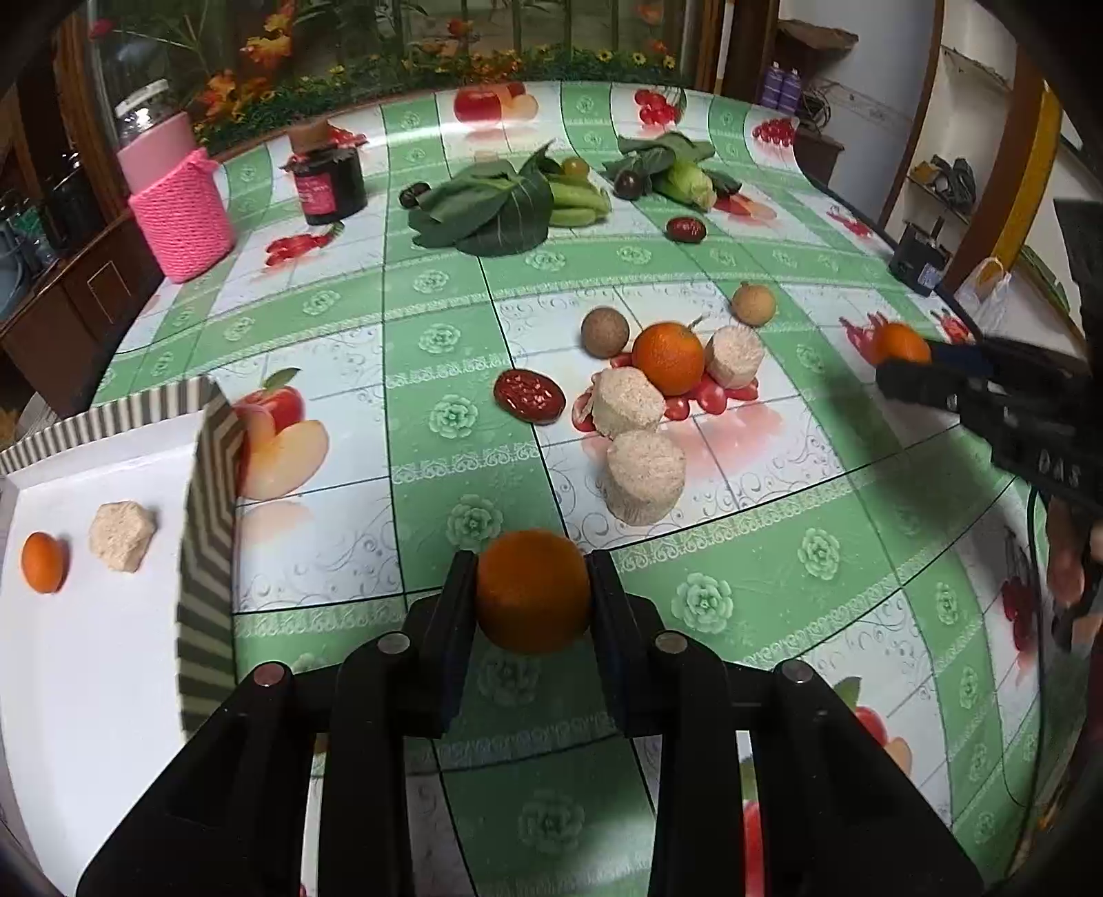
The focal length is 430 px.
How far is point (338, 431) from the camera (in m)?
0.17
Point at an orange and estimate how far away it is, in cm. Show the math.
Position in the image: (530, 580)
Endpoints: (476, 592), (589, 592)
Apparent size = 589 - 476 = 113 px
True size ≈ 2.8 cm
Distance = focal length × true size / apparent size = 430 × 2.8 / 113 = 10.7 cm
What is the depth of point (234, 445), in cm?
15.2
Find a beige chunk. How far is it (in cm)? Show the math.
Position in the image: (645, 465)
Endpoints: (634, 525), (653, 432)
Apparent size = √((653 - 634)² + (525 - 432)²) = 95 px
True size ≈ 3.3 cm
Distance = focal length × true size / apparent size = 430 × 3.3 / 95 = 14.9 cm
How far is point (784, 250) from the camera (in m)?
0.27
